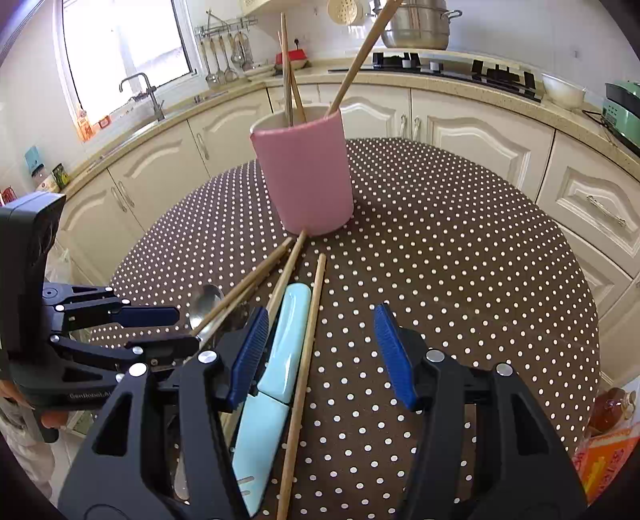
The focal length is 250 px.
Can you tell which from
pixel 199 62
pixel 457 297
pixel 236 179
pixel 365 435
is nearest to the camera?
pixel 365 435

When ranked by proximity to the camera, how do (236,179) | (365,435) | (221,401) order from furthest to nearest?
(236,179) → (365,435) → (221,401)

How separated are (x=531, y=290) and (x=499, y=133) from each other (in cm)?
49.3

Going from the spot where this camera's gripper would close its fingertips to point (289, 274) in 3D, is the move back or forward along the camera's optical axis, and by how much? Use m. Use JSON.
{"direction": "forward", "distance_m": 0.074}

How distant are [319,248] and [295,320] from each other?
0.266 ft

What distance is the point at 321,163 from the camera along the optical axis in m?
0.19

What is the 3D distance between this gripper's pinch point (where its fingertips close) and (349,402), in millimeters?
60

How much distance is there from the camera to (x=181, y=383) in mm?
61

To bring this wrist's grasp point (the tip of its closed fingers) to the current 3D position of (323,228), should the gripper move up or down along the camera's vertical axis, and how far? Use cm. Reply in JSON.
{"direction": "up", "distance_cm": 5.7}

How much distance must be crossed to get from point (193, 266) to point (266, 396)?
167 millimetres

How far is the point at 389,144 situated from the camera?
0.37 m

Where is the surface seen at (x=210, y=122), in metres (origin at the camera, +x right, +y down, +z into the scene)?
(-0.523, -0.597, 0.968)

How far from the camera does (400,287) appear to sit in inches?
7.39

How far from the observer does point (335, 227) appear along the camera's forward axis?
24.5 centimetres

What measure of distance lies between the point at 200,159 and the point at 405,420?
48.22 inches

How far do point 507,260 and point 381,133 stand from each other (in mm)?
676

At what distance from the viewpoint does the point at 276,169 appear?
0.644ft

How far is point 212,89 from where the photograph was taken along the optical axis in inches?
50.96

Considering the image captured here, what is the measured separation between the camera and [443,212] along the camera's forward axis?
241 millimetres

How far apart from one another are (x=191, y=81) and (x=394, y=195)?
5.564 feet

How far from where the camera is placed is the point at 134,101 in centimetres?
98.0

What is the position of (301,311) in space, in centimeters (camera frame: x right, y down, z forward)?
(-1.5, 4.6, 17.9)

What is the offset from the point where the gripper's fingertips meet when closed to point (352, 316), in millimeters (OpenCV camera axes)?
(21, 12, 47)

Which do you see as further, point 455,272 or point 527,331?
point 455,272

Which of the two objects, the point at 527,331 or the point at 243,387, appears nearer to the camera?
the point at 243,387

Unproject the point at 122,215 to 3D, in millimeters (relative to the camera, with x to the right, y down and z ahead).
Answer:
(-912, -158, 852)

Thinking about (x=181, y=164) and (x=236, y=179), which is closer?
(x=236, y=179)
